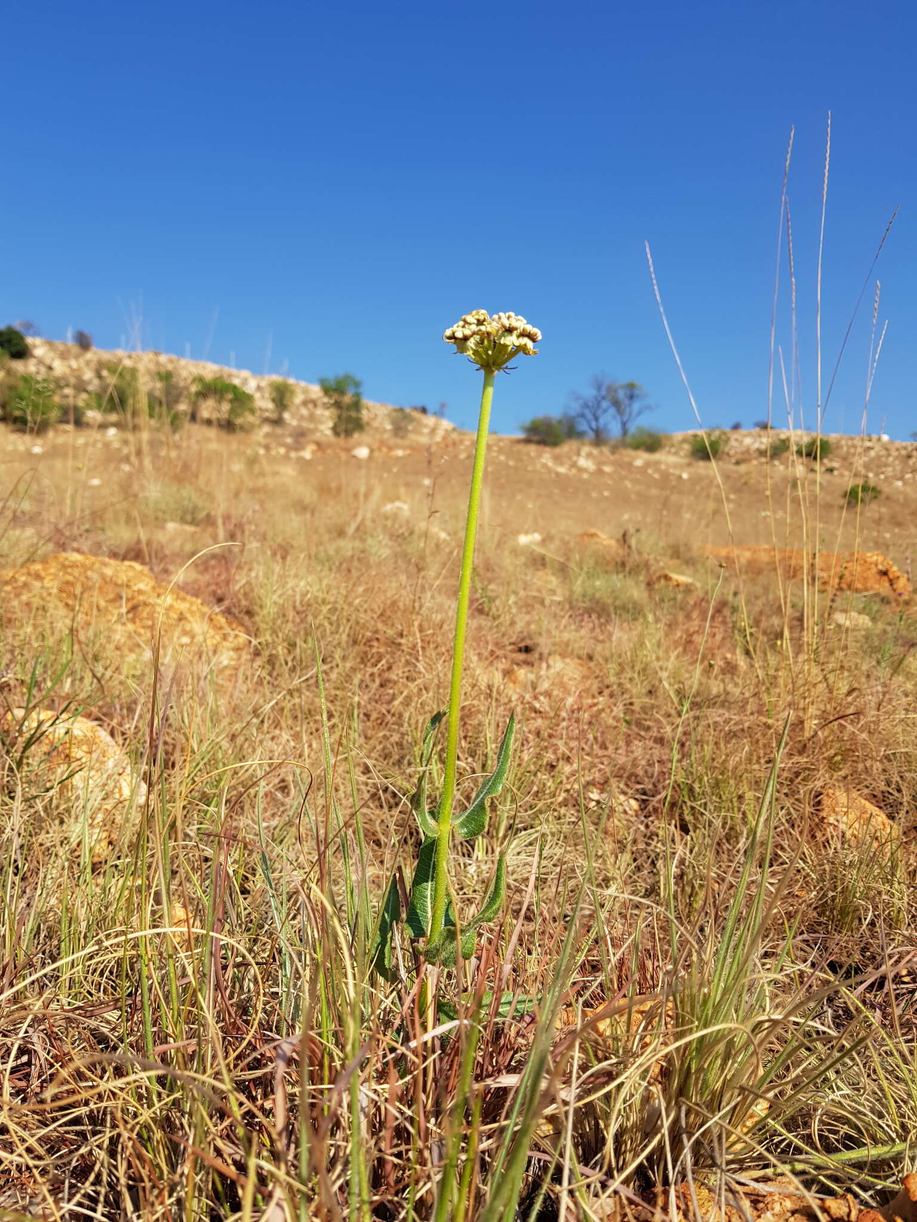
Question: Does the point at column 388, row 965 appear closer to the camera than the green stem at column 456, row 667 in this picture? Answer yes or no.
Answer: No.

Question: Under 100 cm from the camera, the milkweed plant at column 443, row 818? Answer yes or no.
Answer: Yes.

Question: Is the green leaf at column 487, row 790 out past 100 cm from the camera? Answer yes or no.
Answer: No.

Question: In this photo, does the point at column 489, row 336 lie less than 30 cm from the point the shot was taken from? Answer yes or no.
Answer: No.

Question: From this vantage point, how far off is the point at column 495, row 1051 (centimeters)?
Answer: Approx. 51.3 cm.

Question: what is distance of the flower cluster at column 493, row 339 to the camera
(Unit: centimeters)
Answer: Approx. 45.9 cm.

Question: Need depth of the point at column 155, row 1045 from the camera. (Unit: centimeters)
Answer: Approx. 50.9 cm.

